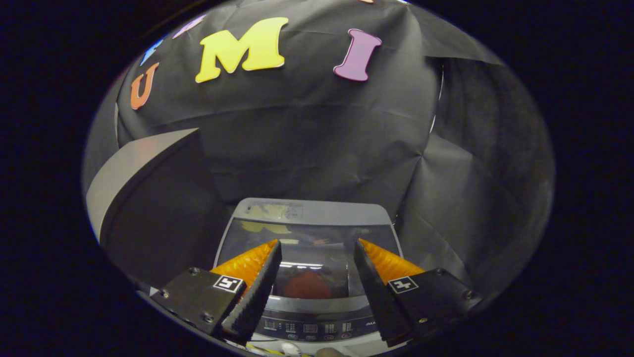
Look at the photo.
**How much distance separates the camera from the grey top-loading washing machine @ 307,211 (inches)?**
12.5 in.

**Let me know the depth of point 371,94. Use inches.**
19.6 in.

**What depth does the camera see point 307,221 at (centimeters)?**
30.2 cm.

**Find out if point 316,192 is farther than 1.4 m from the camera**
No.

